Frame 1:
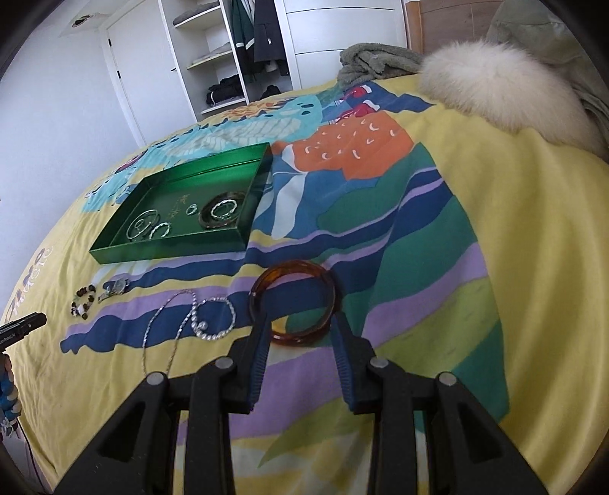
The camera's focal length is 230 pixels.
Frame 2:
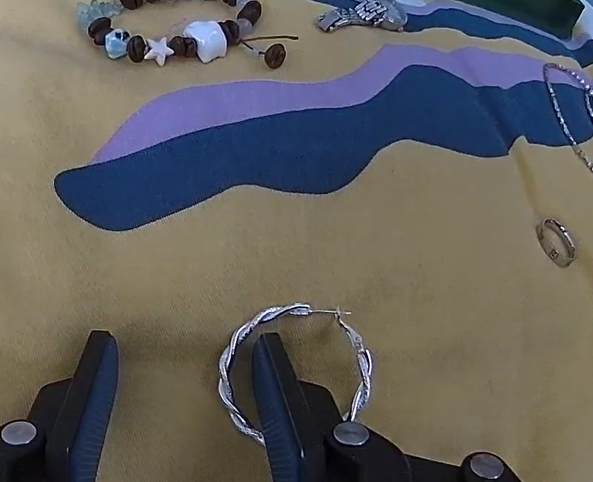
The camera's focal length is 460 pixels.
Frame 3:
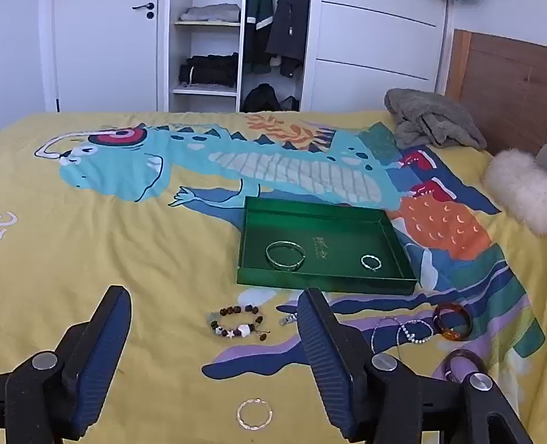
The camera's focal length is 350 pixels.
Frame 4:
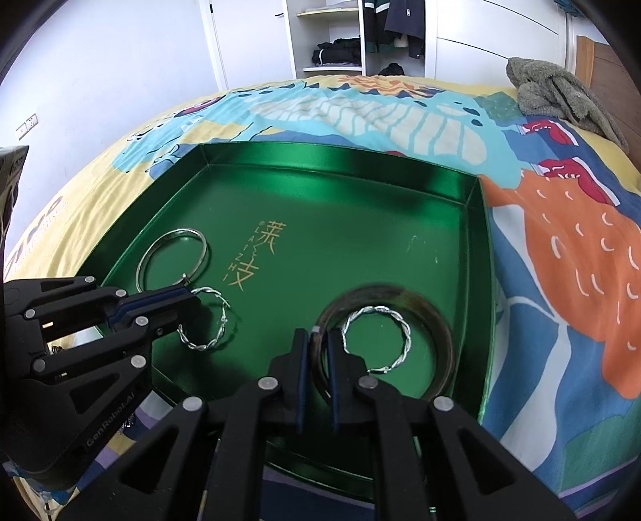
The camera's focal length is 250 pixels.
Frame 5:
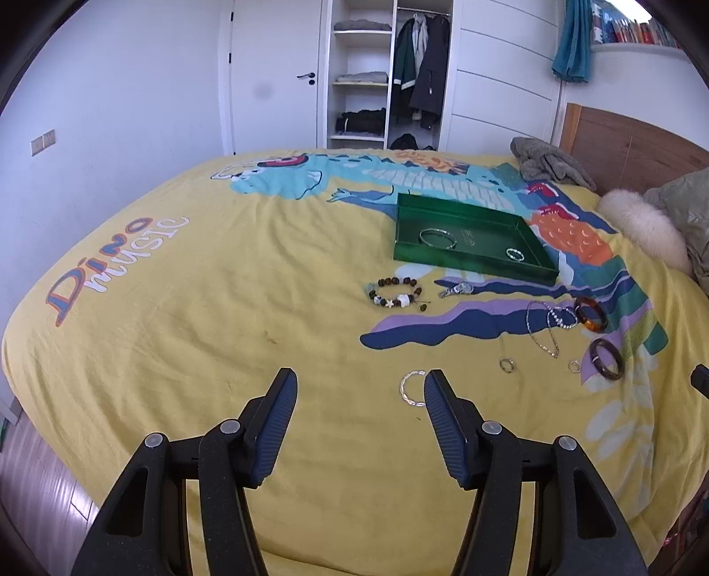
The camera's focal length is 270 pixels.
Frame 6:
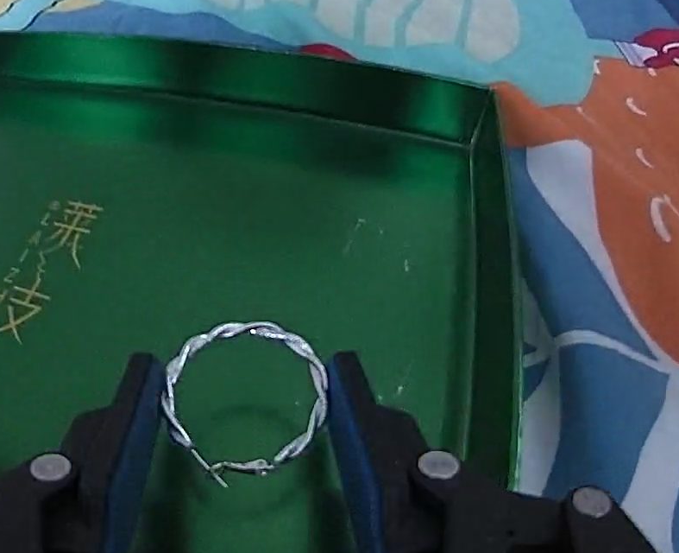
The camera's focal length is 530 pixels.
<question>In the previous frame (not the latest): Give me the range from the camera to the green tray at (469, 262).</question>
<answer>40.6 cm.</answer>
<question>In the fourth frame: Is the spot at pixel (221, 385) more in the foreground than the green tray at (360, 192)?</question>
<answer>Yep.</answer>
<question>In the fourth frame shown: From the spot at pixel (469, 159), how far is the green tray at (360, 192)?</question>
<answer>15.2 cm.</answer>
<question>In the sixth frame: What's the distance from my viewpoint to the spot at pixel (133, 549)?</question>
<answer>11.8 cm.</answer>
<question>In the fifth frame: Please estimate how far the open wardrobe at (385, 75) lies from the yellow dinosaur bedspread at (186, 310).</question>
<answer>177.5 cm.</answer>
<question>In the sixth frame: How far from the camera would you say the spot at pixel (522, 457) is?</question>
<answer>14.2 cm.</answer>
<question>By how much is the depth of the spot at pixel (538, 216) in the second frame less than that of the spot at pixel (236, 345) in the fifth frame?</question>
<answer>11.9 cm.</answer>
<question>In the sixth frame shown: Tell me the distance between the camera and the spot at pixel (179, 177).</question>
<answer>19.9 cm.</answer>
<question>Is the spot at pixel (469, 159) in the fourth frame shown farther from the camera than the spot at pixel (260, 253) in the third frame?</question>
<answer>Nope.</answer>
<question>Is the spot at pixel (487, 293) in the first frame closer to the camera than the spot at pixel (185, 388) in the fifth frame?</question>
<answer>Yep.</answer>
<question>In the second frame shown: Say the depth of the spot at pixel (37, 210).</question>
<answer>11.3 cm.</answer>
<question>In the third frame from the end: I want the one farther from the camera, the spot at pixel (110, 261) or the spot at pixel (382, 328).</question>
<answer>The spot at pixel (110, 261).</answer>
